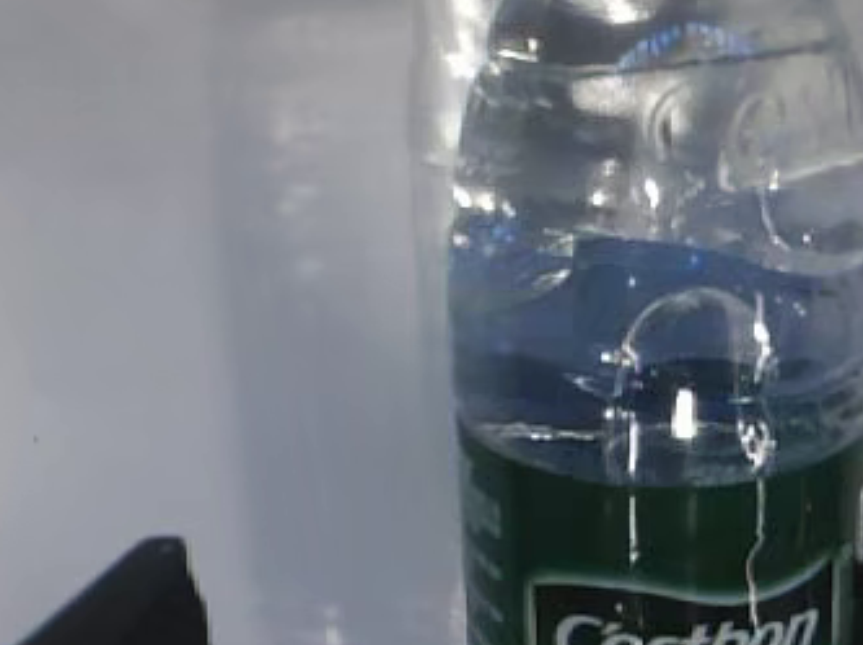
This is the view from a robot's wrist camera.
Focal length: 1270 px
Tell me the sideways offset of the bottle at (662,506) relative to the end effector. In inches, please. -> right: 0.7 inches
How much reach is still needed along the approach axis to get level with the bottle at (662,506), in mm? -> about 34 millimeters
